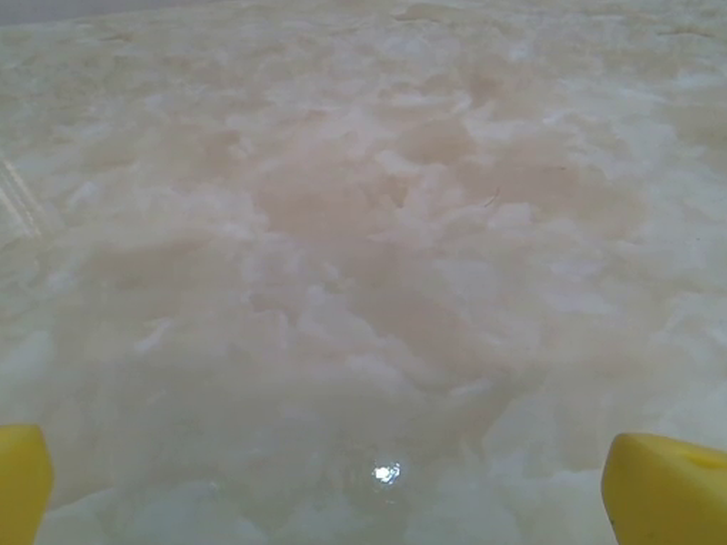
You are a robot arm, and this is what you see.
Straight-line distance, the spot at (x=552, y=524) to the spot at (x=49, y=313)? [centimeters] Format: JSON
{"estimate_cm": 19.9}

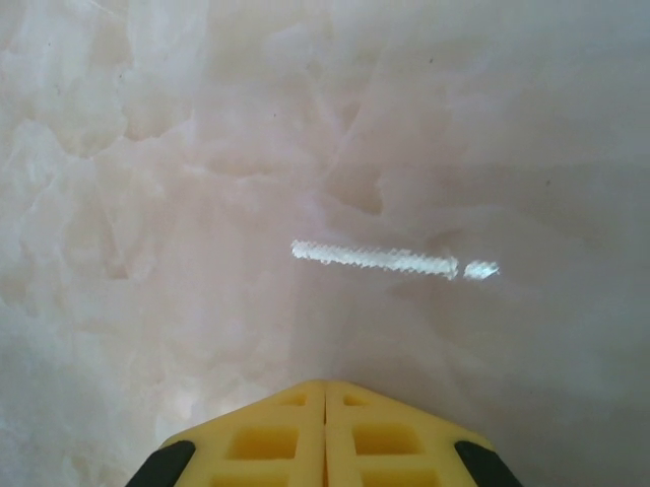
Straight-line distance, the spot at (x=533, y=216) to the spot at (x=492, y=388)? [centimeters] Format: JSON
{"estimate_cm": 3.4}

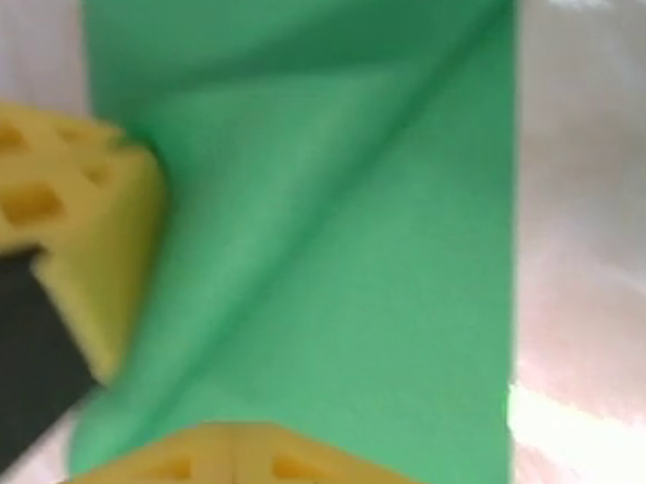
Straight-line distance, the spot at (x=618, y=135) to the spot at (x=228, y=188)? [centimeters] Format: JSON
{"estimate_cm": 6.4}

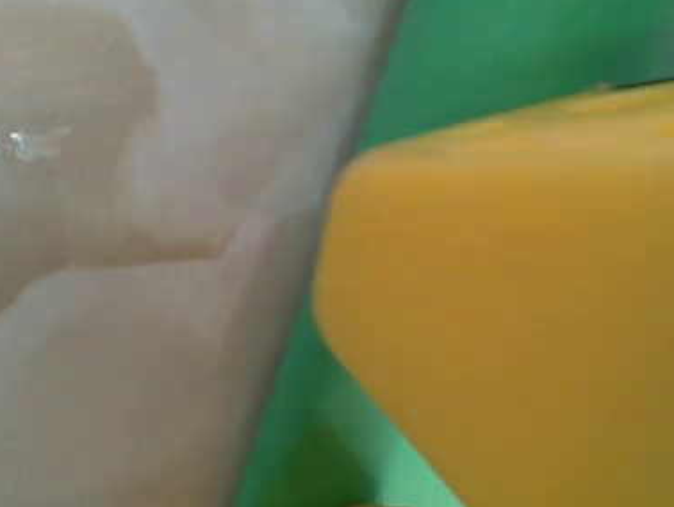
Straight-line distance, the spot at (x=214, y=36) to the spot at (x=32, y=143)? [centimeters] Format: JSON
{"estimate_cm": 2.0}

